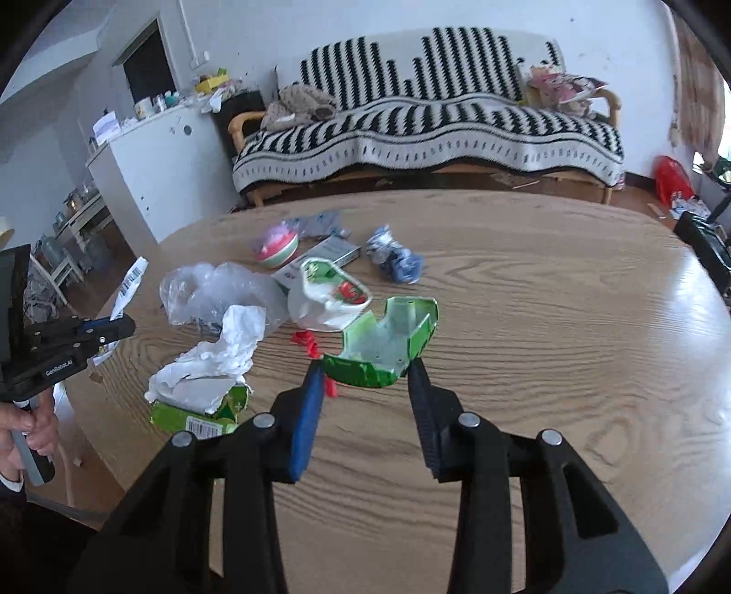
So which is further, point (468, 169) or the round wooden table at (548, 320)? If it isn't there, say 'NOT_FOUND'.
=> point (468, 169)
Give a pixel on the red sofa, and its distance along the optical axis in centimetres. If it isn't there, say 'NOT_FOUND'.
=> NOT_FOUND
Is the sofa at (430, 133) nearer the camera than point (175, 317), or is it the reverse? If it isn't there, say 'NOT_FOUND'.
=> point (175, 317)
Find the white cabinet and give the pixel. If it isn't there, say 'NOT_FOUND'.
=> (160, 169)
